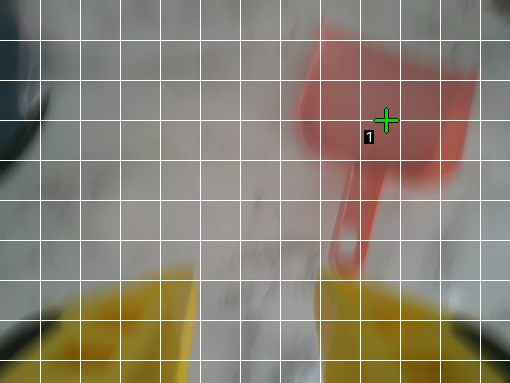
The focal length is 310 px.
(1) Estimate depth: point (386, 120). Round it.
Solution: 27 centimetres
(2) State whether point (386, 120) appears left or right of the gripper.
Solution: Right
